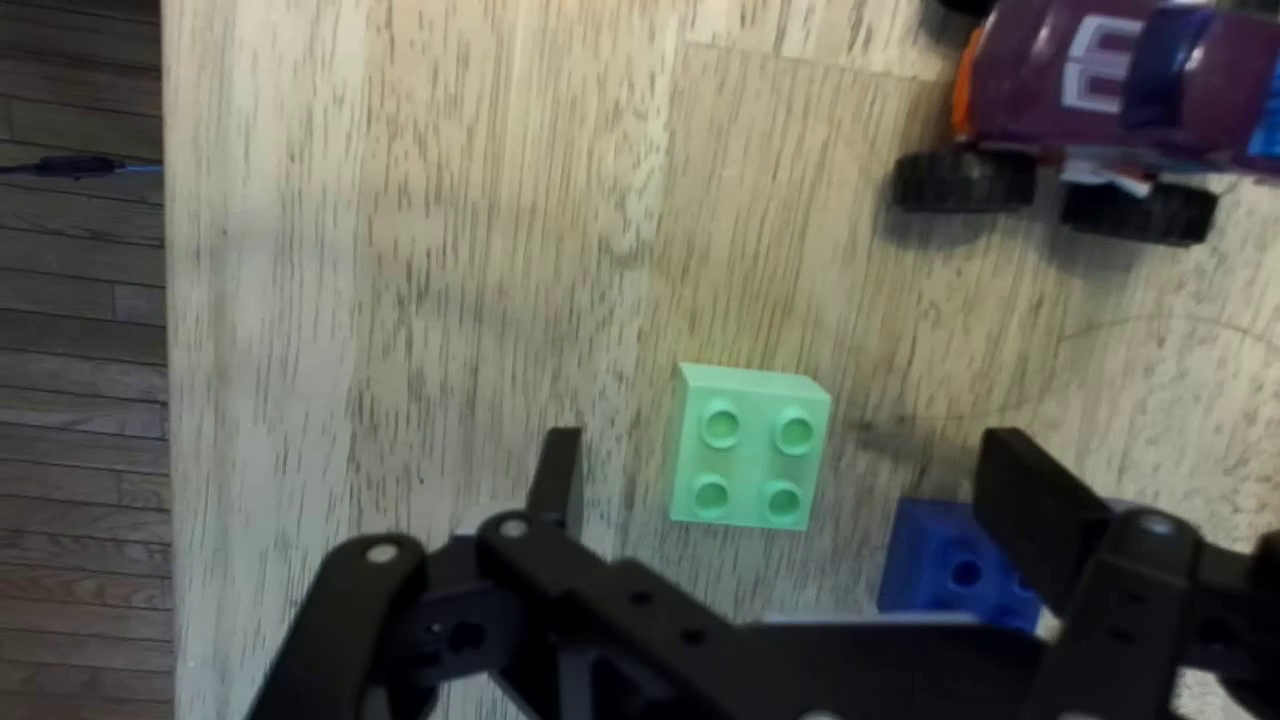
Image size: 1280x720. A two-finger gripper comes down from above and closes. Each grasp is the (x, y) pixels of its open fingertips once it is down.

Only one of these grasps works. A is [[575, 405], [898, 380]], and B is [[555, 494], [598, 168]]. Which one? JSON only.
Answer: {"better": "A", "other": "misses"}

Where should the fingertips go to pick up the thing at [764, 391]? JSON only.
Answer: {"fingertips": [[621, 426], [847, 444]]}

